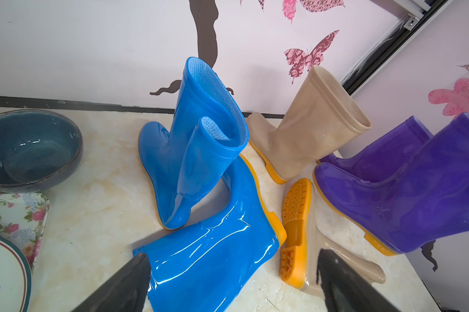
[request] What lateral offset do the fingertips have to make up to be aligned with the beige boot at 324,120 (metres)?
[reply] 0.187 metres right, more or less.
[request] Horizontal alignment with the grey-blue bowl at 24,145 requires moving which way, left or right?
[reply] That's left.
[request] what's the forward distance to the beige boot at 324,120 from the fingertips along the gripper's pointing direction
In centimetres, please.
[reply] It's 30.4 centimetres.
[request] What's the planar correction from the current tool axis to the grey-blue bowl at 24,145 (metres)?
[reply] Move the gripper 0.363 metres left and 0.039 metres down.
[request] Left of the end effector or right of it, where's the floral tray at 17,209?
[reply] Left, judging by the image.
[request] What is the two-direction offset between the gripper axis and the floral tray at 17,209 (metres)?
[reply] To center the floral tray at 17,209 on the tool axis, the gripper moves 0.340 metres left and 0.112 metres down.
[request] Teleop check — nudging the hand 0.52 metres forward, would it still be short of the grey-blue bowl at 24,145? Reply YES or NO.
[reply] NO.
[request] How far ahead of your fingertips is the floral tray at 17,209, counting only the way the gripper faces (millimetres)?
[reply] Roughly 165 millimetres ahead of the tips.
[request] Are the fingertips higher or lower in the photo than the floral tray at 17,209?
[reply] The fingertips are lower in the photo.
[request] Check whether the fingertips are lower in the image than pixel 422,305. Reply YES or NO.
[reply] NO.
